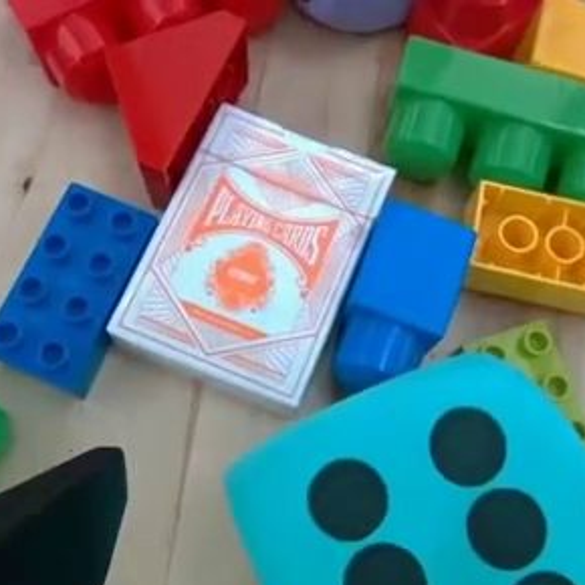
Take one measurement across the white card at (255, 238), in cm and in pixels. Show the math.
Real size: about 9.0 cm
Edges: (199, 374), (298, 135)
Size in the image = sqrt((298 - 199)^2 + (374 - 135)^2) = 259 px
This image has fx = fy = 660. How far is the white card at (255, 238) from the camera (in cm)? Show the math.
Distance from the camera = focal length * real size / size in the image = 660 * 9.0 / 259 = 22.9 cm
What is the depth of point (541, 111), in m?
0.223
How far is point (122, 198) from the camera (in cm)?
23.9
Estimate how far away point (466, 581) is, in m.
0.136
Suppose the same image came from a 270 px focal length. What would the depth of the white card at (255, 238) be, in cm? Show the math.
Distance from the camera = focal length * real size / size in the image = 270 * 9.0 / 259 = 9.4 cm
